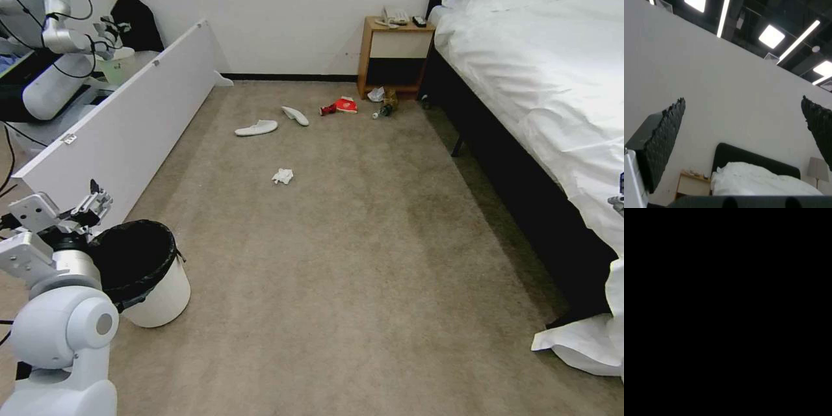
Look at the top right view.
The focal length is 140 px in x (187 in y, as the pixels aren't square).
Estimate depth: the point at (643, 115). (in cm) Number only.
196.2
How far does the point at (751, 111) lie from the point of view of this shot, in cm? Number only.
235.8
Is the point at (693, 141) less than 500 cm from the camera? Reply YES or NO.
YES
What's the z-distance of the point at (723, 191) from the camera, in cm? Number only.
116.3
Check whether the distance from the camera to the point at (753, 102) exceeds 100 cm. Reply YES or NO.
YES
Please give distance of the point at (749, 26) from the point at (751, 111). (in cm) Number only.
281.1
